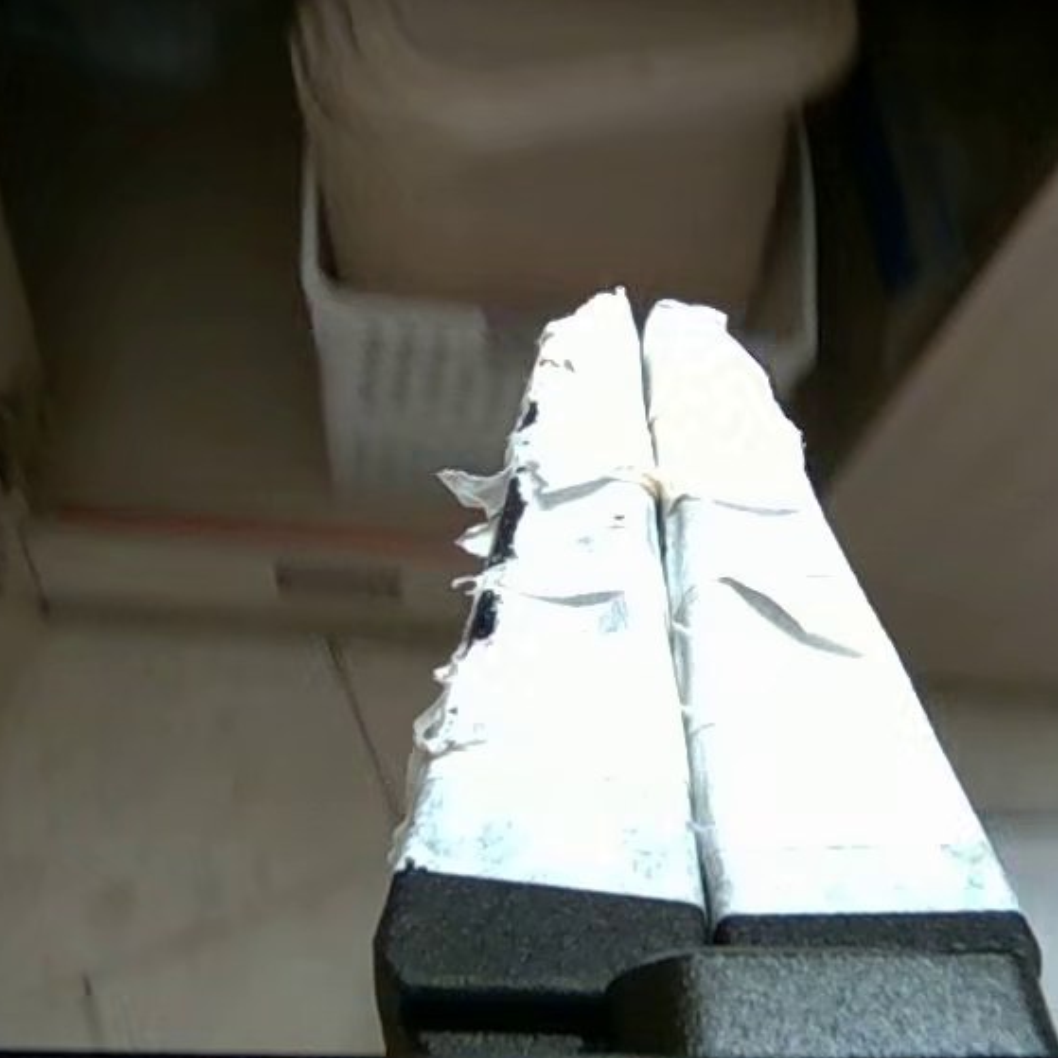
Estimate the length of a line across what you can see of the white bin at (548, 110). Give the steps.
Physical size ≈ 22.5 cm
Opposite edges: (297, 79), (784, 139)
Size in pixels = sqrt((784 - 297)^2 + (139 - 79)^2) = 491 px
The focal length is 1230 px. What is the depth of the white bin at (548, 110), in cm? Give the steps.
Distance = focal length * physical size / size in pixels = 1230 * 22.5 / 491 = 56.4 cm
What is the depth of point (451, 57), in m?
0.513
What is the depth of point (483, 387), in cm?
64.2
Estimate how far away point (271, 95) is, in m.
0.905
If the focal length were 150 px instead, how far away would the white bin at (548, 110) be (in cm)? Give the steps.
Distance = focal length * physical size / size in pixels = 150 * 22.5 / 491 = 6.9 cm
